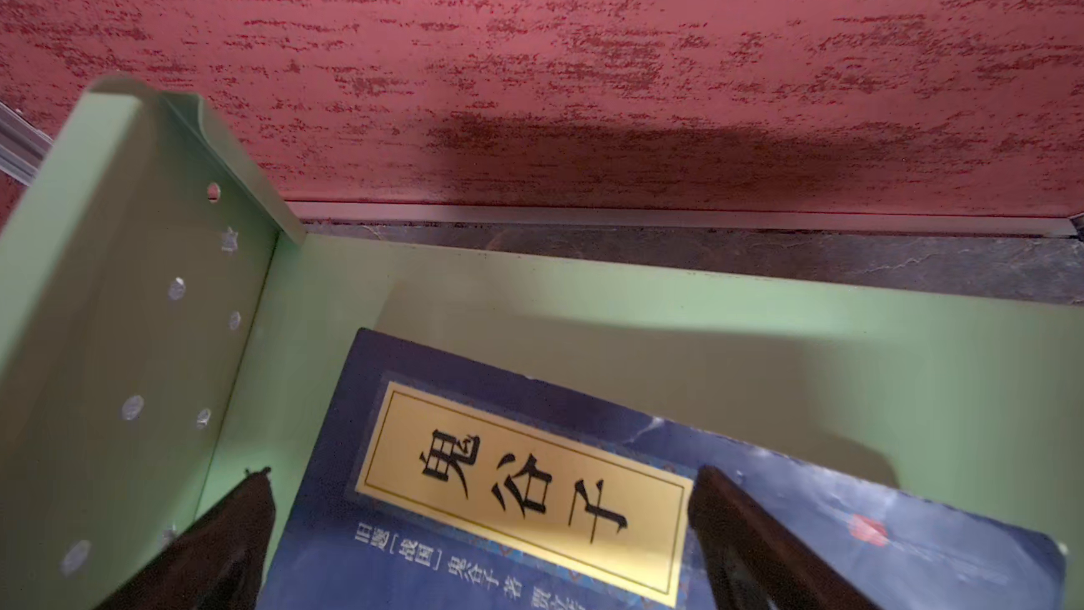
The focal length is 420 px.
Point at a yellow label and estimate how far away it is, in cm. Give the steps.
Location: (509, 482)
Opposite edges: (371, 438), (683, 543)
Span in the image = √((683 − 371)² + (543 − 438)²) = 329 px
Actual span ≈ 8.8 cm
Depth = focal length × actual span ÷ span in the image = 420 × 8.8 ÷ 329 = 11.2 cm
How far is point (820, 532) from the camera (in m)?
0.11
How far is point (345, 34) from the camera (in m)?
0.31
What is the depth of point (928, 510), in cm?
10.4
